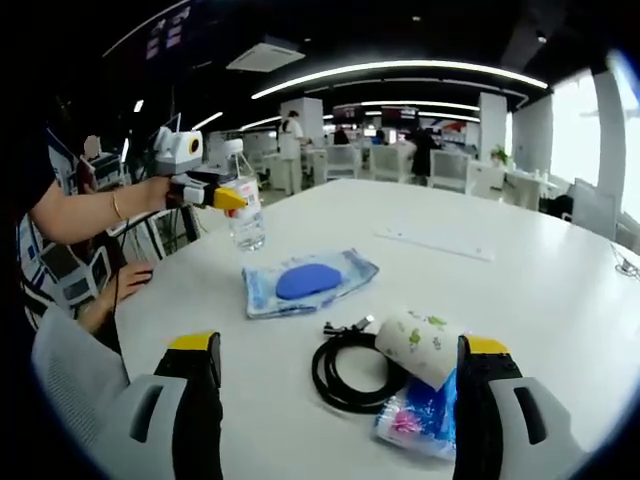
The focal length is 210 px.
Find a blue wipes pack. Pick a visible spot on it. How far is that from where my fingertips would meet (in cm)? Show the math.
Where the fingertips would meet: at (351, 329), depth ≈ 12.8 cm
Blue wipes pack: at (307, 280), depth ≈ 34.4 cm
Forward = object depth - fingertip depth = 34.4 - 12.8 = 21.6 cm
Right of the fingertips ≈ -5.5 cm
Down from the fingertips ≈ 0.6 cm
Straight-line distance = sqrt(forward^2 + right^2 + down^2) = sqrt(21.6^2 + (-5.5)^2 + 0.6^2) = 22.3 cm
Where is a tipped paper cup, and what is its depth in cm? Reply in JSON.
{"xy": [425, 344], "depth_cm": 15.7}
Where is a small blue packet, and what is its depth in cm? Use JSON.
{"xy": [425, 414], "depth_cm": 13.6}
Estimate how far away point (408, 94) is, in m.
4.57
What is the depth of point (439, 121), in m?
4.71
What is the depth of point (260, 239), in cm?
31.7
